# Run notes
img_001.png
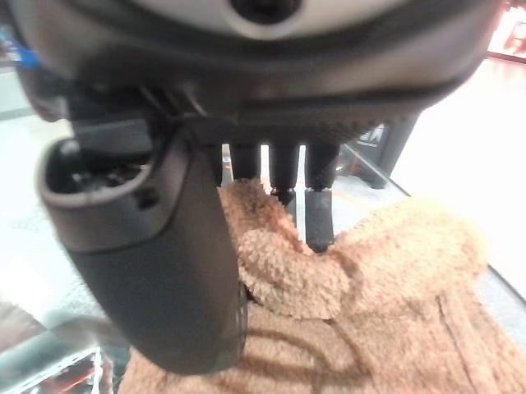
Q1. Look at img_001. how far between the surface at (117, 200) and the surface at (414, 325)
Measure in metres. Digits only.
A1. 0.105

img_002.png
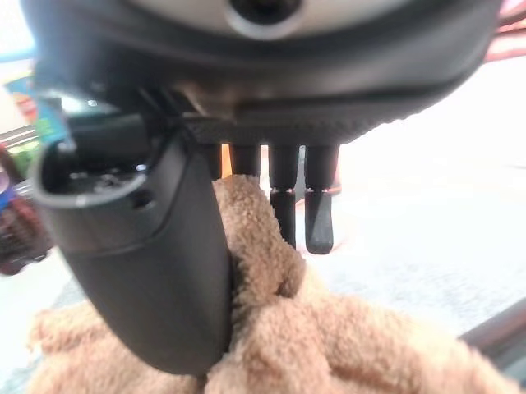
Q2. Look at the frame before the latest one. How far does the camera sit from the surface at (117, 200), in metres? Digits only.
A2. 0.045

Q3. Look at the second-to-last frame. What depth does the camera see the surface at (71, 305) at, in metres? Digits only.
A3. 0.173

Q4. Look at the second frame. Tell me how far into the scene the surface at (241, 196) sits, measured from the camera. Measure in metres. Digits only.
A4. 0.091

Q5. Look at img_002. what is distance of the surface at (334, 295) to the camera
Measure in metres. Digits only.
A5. 0.082

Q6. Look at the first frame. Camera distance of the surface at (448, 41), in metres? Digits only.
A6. 0.047

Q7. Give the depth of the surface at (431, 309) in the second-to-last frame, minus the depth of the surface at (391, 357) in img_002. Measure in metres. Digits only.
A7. 0.021

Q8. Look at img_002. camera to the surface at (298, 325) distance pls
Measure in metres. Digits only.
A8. 0.075

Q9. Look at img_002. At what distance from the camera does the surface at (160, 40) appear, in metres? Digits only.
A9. 0.040

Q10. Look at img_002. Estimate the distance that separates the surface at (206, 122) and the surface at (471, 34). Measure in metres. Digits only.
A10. 0.057

